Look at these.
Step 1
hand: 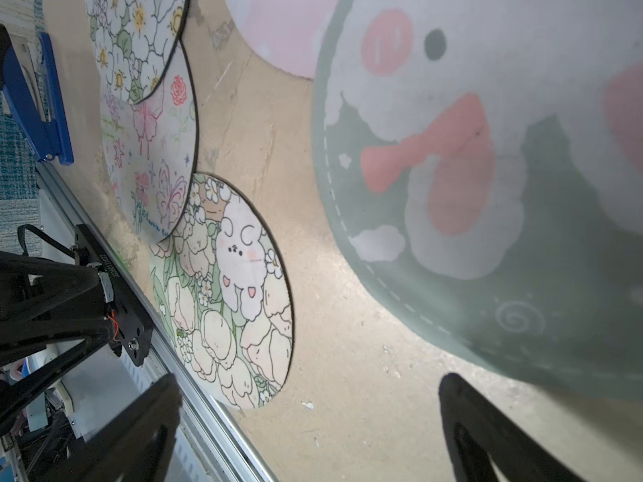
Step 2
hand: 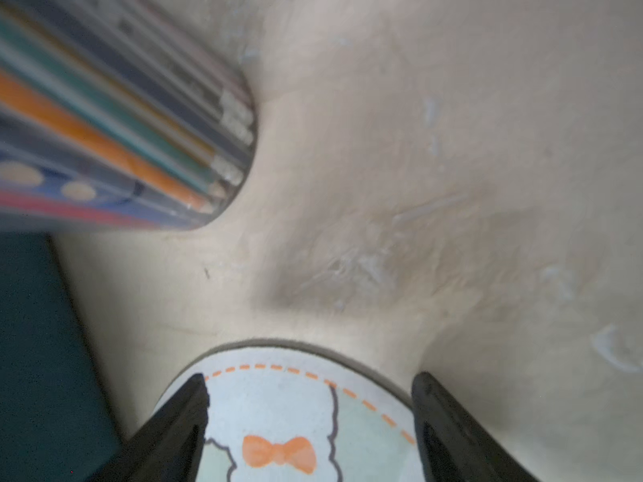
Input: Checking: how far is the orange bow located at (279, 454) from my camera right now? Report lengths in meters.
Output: around 0.111 metres
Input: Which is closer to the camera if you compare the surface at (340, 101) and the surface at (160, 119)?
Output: the surface at (160, 119)
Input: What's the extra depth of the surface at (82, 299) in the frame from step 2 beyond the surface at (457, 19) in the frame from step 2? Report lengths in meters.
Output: around 0.059 metres
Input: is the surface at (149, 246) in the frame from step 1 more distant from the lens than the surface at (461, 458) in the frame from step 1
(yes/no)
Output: yes
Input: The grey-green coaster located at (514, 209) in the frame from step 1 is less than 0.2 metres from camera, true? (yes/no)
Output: yes
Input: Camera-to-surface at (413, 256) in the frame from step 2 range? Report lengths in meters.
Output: around 0.095 metres
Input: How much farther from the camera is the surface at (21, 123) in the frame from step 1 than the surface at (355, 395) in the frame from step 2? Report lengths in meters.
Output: 0.215 metres
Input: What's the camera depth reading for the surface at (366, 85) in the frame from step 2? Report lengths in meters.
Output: around 0.097 metres
